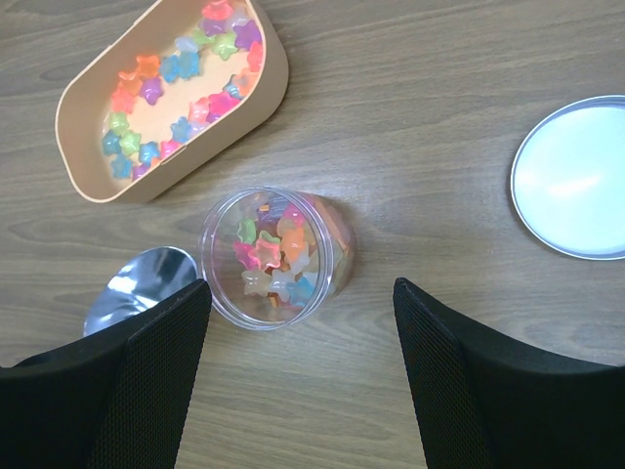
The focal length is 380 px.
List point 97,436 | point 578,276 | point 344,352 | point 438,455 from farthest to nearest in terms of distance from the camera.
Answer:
point 344,352 > point 578,276 > point 438,455 > point 97,436

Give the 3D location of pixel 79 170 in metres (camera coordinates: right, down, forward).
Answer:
(-0.188, -0.053, 0.303)

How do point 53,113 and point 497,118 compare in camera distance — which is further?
point 53,113

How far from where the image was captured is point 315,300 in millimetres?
210

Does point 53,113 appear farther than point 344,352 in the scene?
Yes

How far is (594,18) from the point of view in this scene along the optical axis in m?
0.21

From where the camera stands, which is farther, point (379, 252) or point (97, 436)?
point (379, 252)

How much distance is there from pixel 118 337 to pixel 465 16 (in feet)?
0.82

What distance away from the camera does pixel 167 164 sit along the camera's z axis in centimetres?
26.6

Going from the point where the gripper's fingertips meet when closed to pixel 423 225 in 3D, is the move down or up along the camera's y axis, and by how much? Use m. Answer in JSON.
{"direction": "up", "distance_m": 0.027}

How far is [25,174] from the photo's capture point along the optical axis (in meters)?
0.38

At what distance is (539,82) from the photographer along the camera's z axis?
21.6 cm

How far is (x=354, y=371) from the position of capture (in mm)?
261

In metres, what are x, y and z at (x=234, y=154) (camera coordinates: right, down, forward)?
(-0.061, -0.062, 0.291)

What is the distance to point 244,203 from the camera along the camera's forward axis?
0.23m

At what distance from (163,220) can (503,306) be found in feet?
0.85

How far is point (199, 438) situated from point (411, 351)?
0.846 feet

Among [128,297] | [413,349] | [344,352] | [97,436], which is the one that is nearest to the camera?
[97,436]

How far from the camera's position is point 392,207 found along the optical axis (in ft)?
0.82

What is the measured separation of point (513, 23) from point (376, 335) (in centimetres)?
20.6

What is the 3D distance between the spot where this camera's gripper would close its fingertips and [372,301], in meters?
0.12

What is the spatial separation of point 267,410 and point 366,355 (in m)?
0.09

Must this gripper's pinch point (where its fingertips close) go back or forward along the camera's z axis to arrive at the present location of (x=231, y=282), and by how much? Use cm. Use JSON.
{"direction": "forward", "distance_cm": 8.9}

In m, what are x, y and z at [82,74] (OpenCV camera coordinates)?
(-0.177, -0.123, 0.288)

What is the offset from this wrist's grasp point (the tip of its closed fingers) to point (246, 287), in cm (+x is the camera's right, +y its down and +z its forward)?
(-3.8, 1.3, 9.5)

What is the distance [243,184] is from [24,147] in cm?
26.0

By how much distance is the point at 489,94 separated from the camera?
8.90 inches
